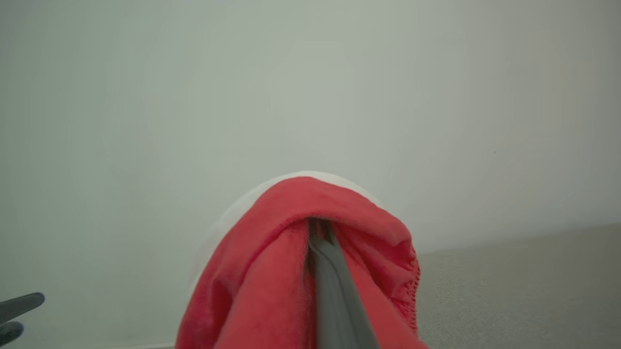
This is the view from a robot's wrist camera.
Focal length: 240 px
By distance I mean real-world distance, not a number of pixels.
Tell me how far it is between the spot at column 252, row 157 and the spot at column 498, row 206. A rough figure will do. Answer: 0.70 m
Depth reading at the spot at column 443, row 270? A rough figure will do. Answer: 0.46 m
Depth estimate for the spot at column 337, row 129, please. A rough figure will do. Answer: 0.59 m
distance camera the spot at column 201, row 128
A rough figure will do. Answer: 0.57 m
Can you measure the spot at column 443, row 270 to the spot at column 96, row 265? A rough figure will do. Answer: 0.86 m
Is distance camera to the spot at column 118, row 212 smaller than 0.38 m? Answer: Nope
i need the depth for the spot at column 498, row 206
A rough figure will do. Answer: 0.67 m
